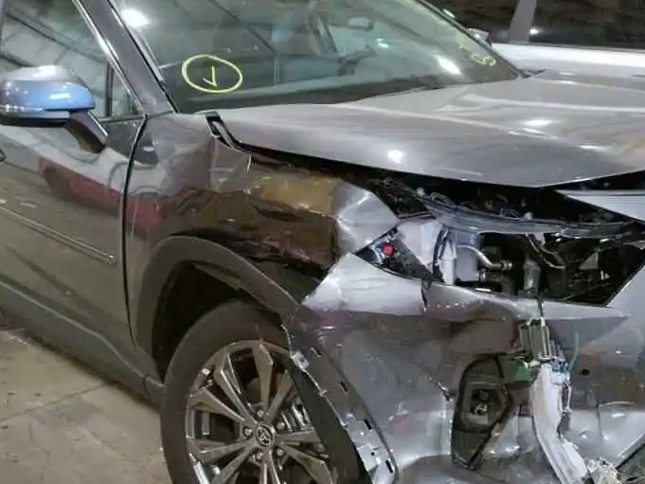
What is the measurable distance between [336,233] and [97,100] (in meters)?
1.13

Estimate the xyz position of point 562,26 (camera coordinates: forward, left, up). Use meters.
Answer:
(5.07, -1.33, 1.20)

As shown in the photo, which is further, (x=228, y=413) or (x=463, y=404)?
(x=228, y=413)

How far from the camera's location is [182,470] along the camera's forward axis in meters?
2.53

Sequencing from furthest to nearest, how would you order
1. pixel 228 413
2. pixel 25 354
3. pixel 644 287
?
pixel 25 354 > pixel 228 413 > pixel 644 287

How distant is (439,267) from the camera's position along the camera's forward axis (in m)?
1.90

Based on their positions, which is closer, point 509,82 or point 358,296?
point 358,296

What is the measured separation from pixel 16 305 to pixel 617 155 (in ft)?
7.44

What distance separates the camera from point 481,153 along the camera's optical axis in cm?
193

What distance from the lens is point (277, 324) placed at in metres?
2.17

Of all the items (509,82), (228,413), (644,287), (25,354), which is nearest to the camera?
(644,287)

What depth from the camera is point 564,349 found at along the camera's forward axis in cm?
181

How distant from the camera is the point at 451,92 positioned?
273 centimetres

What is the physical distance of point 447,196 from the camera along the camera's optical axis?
1966mm

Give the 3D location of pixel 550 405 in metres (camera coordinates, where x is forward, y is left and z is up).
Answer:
(1.78, -0.45, -0.32)

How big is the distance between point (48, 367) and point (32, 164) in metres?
1.33

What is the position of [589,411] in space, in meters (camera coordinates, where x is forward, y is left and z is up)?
(1.85, -0.54, -0.35)

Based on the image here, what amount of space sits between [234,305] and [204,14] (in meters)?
1.04

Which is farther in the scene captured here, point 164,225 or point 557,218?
point 164,225

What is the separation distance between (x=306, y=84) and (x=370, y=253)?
1019mm

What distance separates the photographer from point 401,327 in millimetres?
1855

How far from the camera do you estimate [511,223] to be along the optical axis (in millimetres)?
1907

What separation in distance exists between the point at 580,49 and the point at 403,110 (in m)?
2.87
